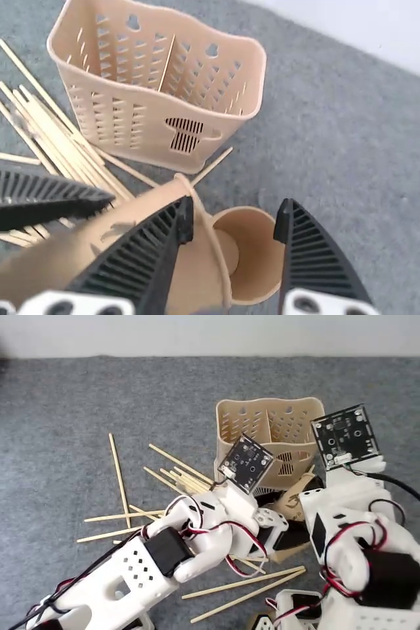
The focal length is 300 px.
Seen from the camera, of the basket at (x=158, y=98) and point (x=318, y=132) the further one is point (x=318, y=132).
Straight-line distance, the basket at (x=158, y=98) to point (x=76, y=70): 5.4 cm.
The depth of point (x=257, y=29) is 46.6 cm.
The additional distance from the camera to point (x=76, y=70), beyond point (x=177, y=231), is 7.6 cm.
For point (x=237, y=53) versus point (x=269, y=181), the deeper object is point (x=269, y=181).
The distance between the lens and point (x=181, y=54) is 26.4 cm.
